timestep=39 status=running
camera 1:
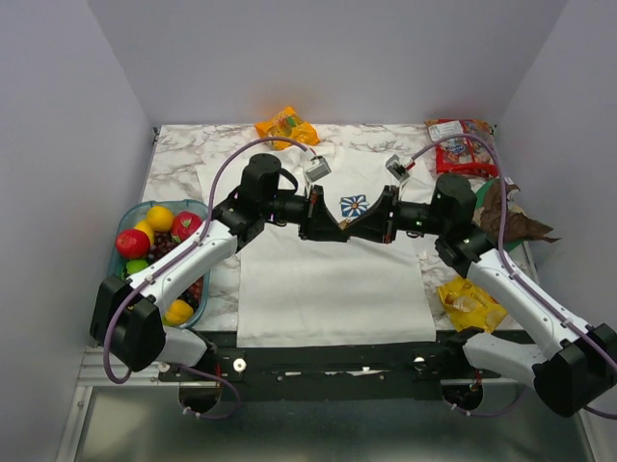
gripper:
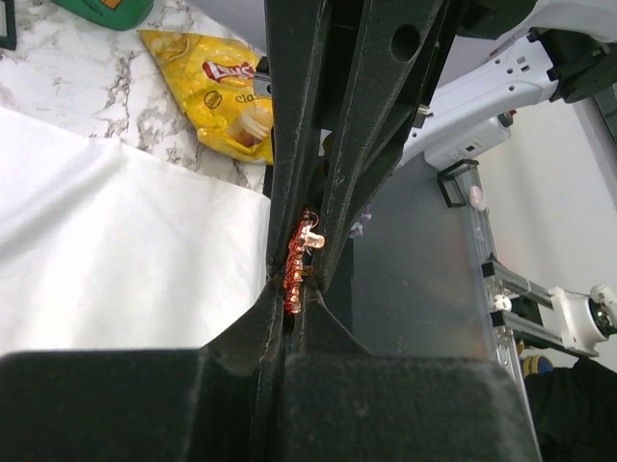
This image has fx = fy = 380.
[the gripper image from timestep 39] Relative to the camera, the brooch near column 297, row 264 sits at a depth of 12 cm.
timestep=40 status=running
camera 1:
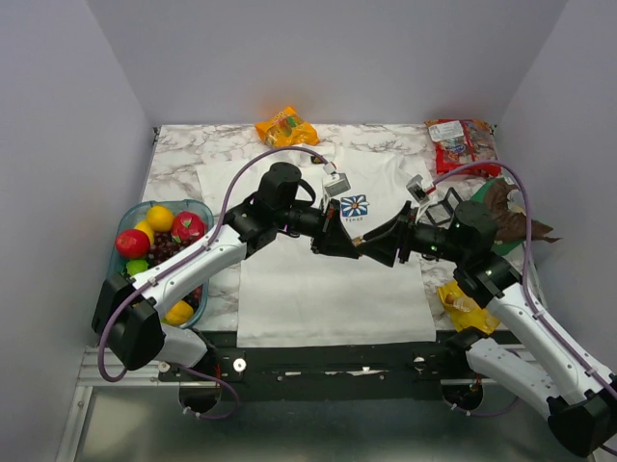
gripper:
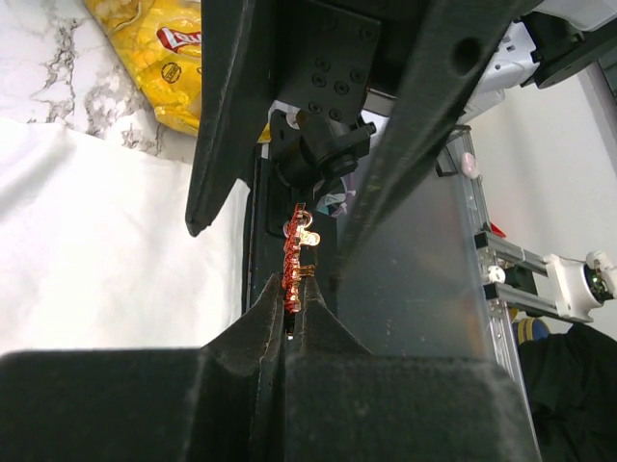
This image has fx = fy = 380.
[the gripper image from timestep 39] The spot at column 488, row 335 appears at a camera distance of 74 cm.
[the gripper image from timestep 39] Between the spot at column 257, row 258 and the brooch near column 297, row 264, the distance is 35 cm.
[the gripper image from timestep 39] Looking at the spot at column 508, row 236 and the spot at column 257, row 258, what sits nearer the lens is the spot at column 257, row 258.
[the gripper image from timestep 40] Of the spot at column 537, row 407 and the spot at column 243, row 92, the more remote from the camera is the spot at column 537, row 407.
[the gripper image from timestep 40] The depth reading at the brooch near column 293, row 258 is 13 cm.
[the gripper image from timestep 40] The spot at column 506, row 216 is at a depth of 215 cm.
